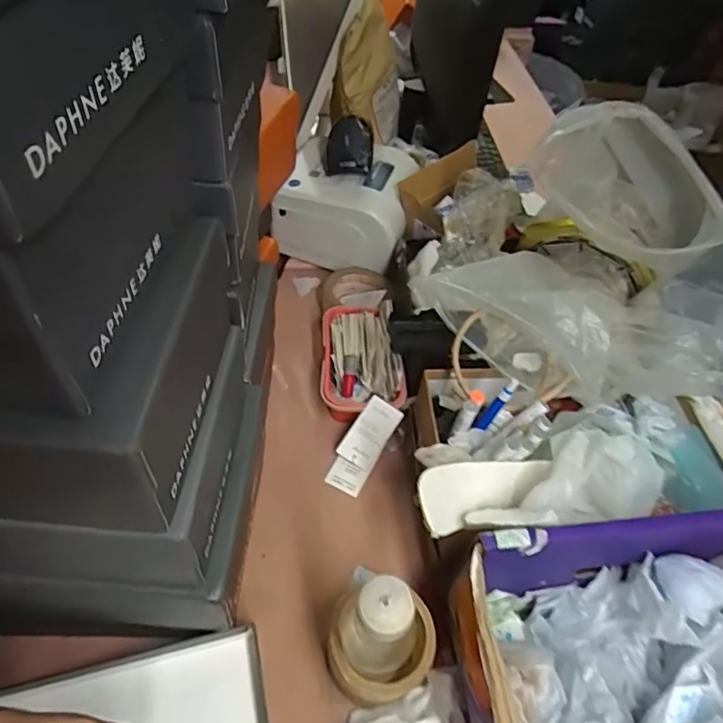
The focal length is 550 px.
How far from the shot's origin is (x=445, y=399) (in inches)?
25.04

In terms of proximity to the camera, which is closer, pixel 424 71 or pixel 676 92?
pixel 424 71

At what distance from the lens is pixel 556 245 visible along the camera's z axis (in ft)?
2.260

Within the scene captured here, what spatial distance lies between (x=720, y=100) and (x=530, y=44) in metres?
0.787

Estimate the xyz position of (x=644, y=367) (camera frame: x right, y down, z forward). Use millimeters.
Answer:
(292, 7, 564)

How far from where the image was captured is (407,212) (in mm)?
788

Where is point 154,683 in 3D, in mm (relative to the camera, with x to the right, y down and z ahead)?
(-188, 292, 496)

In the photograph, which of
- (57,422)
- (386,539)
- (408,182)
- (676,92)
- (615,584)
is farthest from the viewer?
(676,92)

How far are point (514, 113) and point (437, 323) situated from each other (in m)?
0.890

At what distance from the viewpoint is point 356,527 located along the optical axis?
599mm

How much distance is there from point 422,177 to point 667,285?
0.368 m

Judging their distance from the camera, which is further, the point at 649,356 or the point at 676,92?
the point at 676,92

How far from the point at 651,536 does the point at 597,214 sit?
36.2cm

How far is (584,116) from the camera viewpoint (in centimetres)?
51.3

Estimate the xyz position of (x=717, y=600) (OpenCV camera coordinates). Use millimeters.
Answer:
(301, 202, 462)

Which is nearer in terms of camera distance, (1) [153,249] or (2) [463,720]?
(1) [153,249]

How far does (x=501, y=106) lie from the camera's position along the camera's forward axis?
1.264m

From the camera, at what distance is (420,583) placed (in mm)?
560

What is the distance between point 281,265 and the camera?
0.870 meters

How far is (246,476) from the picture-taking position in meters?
0.439

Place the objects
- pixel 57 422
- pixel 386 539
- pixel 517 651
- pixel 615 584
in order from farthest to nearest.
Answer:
pixel 386 539
pixel 615 584
pixel 517 651
pixel 57 422

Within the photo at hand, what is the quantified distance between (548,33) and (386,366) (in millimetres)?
1941

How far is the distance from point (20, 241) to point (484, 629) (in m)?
0.396
